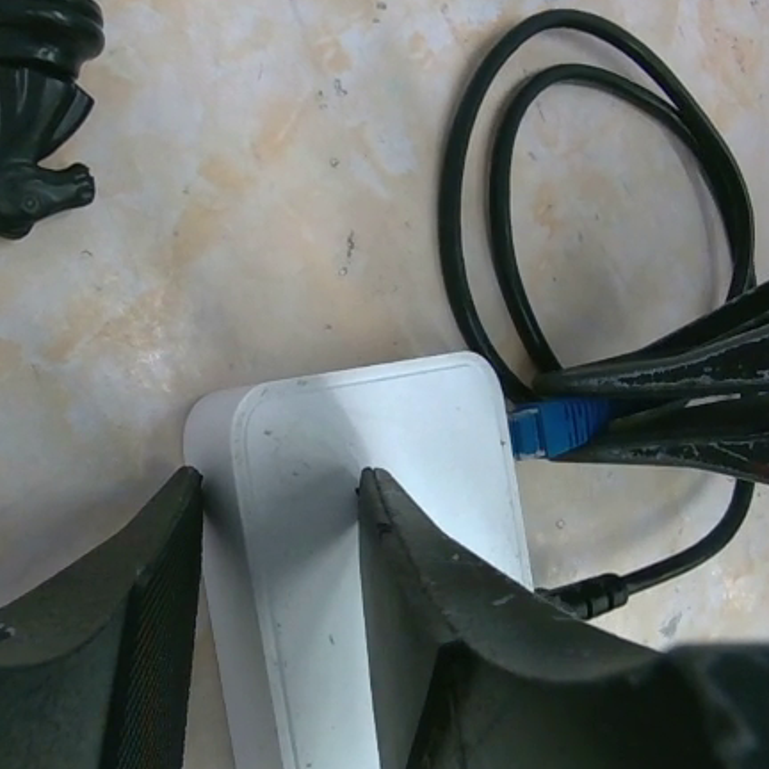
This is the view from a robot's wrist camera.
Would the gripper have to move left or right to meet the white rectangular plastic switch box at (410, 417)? Hmm, right.
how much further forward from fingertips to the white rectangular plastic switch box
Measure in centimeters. 1.6cm.
